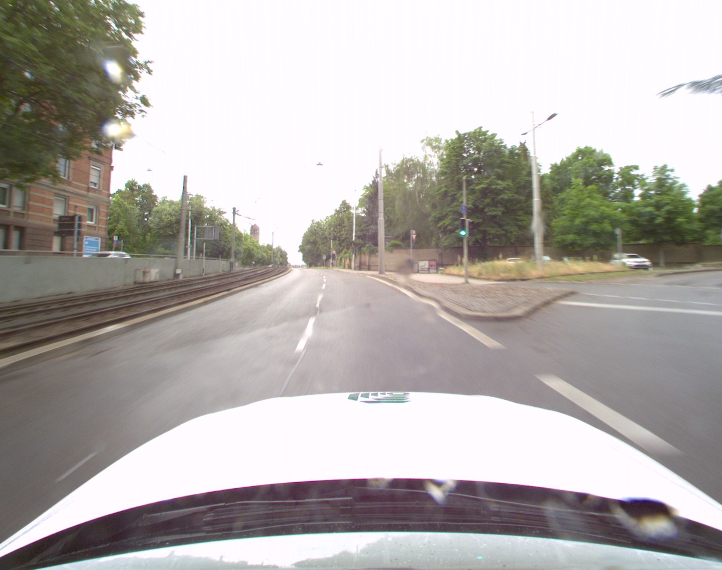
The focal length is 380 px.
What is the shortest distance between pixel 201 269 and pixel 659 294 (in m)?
33.0

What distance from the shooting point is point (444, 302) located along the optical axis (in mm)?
9958

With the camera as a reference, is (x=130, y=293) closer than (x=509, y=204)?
Yes

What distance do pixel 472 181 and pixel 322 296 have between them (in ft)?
101

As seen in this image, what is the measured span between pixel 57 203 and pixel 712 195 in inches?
2343

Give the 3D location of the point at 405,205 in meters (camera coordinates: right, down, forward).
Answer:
(5.43, -9.31, 43.73)

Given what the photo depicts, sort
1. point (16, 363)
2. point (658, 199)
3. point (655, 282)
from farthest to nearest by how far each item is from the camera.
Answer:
point (658, 199) > point (655, 282) > point (16, 363)

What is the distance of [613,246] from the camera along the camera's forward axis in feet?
128

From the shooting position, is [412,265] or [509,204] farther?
[412,265]

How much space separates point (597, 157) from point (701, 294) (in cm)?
5635

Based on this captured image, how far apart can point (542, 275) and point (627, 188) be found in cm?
4880

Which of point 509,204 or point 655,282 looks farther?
point 509,204

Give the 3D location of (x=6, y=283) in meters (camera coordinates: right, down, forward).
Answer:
(-12.79, -0.11, 14.20)

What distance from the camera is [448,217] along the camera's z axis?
37930 mm

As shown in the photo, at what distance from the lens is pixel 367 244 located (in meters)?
46.1

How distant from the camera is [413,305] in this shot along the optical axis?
1048 centimetres

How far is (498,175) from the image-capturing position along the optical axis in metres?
36.3

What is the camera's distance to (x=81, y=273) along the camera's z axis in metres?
18.1

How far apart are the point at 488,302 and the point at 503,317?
160 cm

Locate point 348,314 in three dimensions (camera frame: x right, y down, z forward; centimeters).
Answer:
(-27, 68, 927)

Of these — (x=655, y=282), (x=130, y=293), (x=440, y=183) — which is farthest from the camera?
(x=440, y=183)

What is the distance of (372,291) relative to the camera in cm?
1434

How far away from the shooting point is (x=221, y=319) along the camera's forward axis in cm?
918
